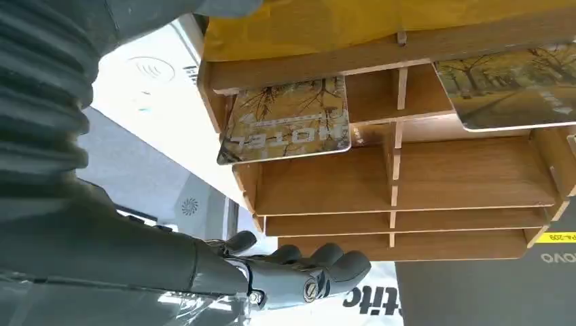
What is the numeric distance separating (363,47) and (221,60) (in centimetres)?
7.3

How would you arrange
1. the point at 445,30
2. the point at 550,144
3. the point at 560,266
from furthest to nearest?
the point at 560,266 → the point at 550,144 → the point at 445,30

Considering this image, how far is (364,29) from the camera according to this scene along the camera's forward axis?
0.454 ft

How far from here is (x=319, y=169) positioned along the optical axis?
222 mm

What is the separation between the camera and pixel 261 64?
15.0 centimetres

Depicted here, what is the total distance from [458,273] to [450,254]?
111mm

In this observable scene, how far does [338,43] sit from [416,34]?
36 millimetres

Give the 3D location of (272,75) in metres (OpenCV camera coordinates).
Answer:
(-0.008, -0.044, 0.145)

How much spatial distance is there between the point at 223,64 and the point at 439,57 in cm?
10.5

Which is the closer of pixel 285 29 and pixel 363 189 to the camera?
pixel 285 29

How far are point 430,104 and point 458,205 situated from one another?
81mm

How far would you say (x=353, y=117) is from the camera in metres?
0.15

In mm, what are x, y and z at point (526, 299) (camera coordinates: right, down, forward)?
(230, 130, 281)

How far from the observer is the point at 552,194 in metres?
0.18

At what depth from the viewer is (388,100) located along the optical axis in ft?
0.50

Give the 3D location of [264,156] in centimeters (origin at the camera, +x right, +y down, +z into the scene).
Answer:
(-0.9, -0.3, 11.2)

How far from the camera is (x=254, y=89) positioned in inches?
5.83

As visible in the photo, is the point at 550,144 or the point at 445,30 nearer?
the point at 445,30

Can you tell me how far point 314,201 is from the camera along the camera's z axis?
21.1cm

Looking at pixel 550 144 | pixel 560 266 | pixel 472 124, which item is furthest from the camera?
pixel 560 266

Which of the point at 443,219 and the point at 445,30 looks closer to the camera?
the point at 445,30

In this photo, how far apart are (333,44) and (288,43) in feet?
0.07

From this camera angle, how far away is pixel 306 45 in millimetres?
145
